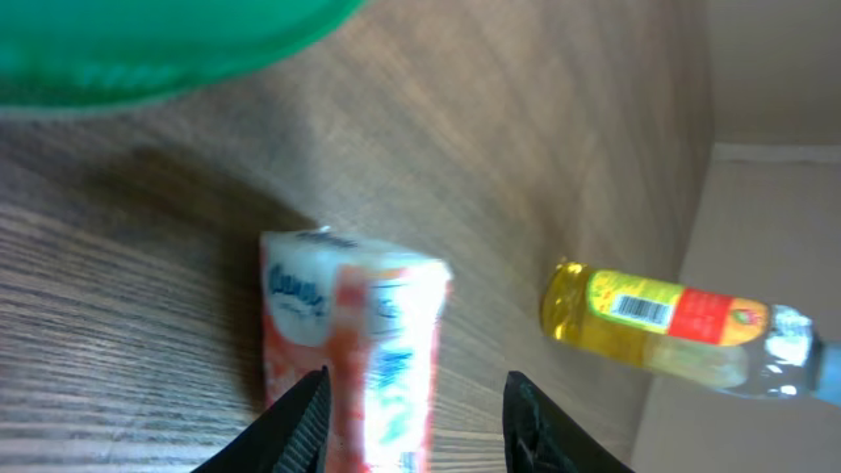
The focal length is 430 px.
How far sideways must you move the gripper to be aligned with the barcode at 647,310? Looks like 134 mm right.
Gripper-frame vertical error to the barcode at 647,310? Move the gripper 72 mm down.
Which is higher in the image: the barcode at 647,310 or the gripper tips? In the image, the barcode at 647,310 appears higher than the gripper tips.
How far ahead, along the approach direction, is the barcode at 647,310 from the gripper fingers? Looks like 137 mm.
